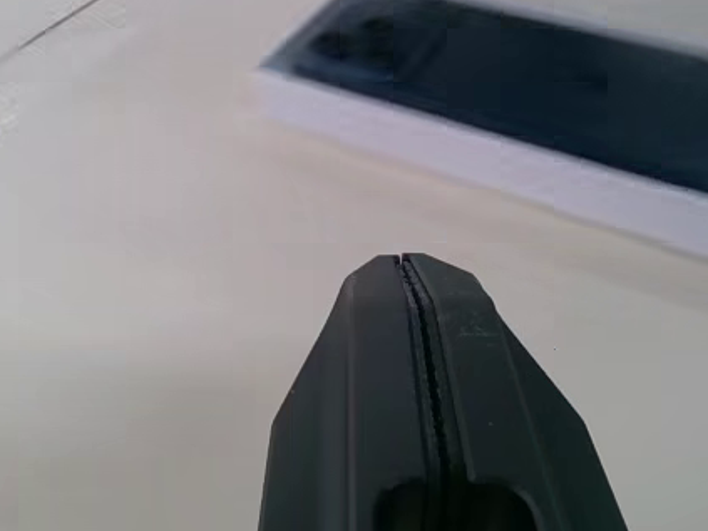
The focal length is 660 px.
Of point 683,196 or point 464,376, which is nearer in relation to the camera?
point 464,376

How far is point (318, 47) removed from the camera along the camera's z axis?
232 mm

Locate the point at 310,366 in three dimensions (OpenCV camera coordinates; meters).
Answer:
(-0.005, 0.011, 0.075)

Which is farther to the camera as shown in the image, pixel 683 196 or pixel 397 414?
pixel 683 196

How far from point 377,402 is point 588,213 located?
6.11 inches

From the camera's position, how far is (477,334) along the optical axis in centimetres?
7.3

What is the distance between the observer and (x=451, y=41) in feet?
0.764

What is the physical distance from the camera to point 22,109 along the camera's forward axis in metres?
0.255

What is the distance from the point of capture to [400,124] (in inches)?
8.36

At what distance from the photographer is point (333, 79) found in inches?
8.66

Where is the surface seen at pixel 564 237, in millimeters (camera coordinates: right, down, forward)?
(63, -9, 198)

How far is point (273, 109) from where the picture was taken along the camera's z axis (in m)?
0.236

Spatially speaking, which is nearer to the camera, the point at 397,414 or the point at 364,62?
the point at 397,414

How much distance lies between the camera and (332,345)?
7.5 cm

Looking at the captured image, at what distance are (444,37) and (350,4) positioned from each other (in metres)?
0.043

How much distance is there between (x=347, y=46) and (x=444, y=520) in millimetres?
199

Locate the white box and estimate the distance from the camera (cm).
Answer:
(524, 171), 20.2 cm

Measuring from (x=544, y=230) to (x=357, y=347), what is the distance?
0.142 metres
